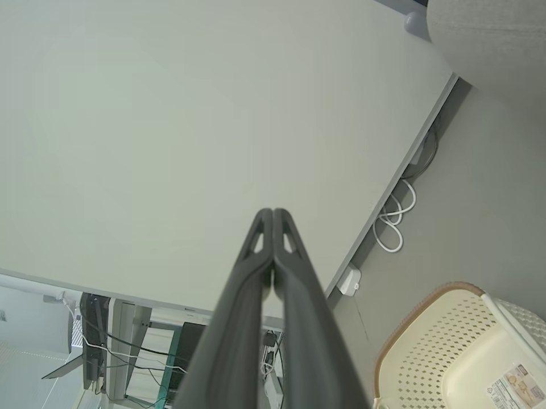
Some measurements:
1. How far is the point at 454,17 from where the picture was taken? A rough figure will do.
11 inches
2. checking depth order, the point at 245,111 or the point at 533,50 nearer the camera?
the point at 533,50
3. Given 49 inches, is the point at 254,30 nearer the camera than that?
yes
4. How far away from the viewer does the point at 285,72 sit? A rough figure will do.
23 inches
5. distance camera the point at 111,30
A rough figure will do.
21 inches
